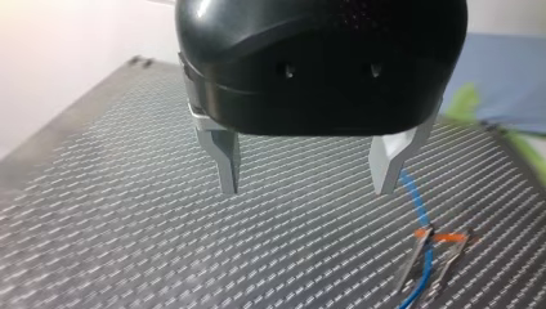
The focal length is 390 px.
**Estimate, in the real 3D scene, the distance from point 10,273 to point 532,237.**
24.3 inches

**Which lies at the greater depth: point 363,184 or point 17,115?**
point 17,115

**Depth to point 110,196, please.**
18.5 inches

